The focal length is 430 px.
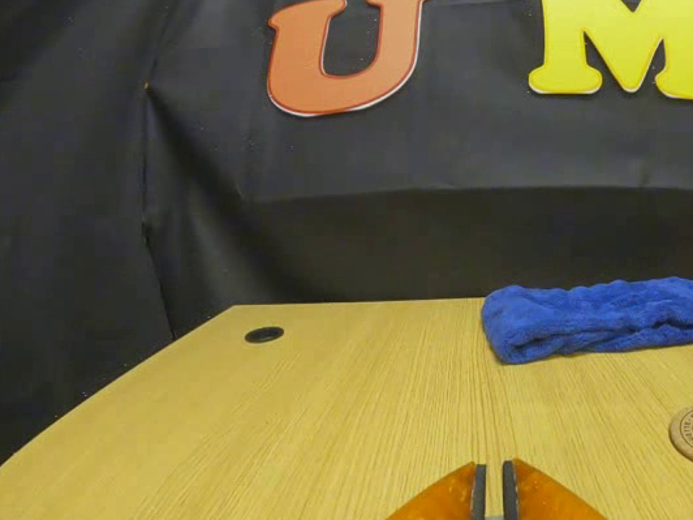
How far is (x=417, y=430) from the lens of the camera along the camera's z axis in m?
0.278

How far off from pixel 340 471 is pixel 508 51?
1.995ft

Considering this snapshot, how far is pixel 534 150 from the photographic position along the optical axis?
50.2 cm

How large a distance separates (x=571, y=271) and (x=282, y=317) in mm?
423

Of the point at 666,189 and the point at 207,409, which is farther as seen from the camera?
the point at 666,189

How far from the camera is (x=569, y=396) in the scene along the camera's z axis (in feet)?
0.918

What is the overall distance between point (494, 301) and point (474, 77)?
36.3 centimetres

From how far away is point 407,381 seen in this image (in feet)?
1.181

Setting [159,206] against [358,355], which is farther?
[159,206]

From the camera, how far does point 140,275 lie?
0.723 metres

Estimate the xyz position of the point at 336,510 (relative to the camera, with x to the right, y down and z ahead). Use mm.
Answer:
(-18, 161, 204)

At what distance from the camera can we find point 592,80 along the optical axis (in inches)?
18.10

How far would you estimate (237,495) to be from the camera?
225 millimetres

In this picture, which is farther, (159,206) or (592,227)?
(159,206)

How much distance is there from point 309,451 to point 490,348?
0.231 metres

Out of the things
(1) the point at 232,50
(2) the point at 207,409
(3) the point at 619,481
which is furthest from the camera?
(1) the point at 232,50

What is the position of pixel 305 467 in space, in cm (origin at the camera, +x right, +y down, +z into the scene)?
(-3.8, 15.4, 25.1)

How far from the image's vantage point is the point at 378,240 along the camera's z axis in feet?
1.981

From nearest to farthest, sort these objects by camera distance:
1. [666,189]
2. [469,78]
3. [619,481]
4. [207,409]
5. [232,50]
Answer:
1. [619,481]
2. [207,409]
3. [666,189]
4. [469,78]
5. [232,50]

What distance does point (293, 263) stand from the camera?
0.666m

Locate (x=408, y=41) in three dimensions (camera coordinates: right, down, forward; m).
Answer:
(0.064, -0.384, 0.562)

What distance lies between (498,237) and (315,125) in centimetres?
34.0

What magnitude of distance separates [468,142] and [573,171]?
15.1 cm
